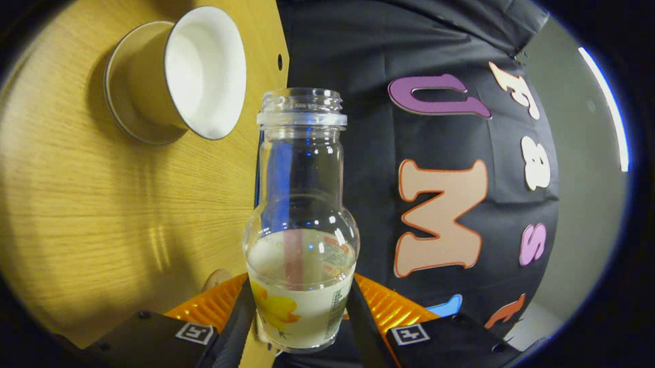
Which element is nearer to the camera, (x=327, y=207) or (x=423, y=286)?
(x=327, y=207)

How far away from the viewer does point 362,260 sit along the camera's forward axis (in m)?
0.472

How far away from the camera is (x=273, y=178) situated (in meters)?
0.081

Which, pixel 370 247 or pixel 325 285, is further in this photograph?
pixel 370 247

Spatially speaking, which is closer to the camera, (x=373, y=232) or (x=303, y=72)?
(x=373, y=232)

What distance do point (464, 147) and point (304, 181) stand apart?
0.580 m

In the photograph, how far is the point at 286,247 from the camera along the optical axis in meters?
0.078

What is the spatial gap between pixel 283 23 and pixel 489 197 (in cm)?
86.6

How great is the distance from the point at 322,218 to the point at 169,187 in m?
0.137

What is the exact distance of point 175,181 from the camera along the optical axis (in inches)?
5.84

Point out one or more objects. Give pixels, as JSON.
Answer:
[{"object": "water bottle", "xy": [300, 231]}, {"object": "teacup", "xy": [190, 72]}]

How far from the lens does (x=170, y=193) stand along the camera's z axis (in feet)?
0.463

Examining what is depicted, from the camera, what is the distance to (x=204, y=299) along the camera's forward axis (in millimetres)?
82

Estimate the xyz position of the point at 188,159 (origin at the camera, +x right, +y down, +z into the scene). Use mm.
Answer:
(-125, -26, 165)

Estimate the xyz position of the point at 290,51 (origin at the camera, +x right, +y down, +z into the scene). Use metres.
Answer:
(-0.105, -0.480, 0.565)

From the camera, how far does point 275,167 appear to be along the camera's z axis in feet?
0.262

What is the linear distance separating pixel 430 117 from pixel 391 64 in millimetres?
236

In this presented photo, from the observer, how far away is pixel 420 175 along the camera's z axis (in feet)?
1.610
